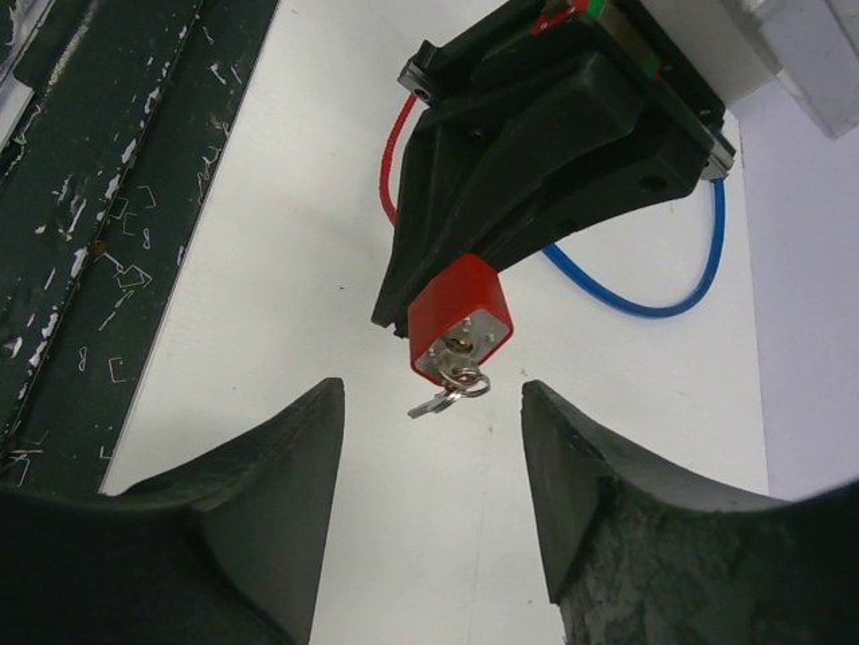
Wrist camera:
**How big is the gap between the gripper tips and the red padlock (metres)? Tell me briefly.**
0.025 m from the fingertips.

